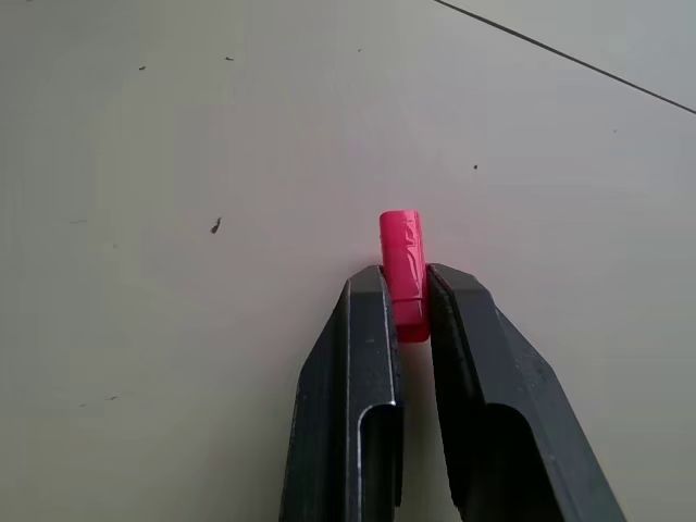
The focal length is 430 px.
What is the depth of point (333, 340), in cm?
7.2
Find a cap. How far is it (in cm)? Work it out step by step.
Location: (402, 264)
Edge pixels: (398, 210), (413, 342)
Apparent size = √((413 − 398)² + (342 − 210)²) = 133 px
True size ≈ 3.1 cm
Distance from the camera = focal length × true size / apparent size = 430 × 3.1 / 133 = 10.0 cm
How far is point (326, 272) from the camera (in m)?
0.117
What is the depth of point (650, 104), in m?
0.163
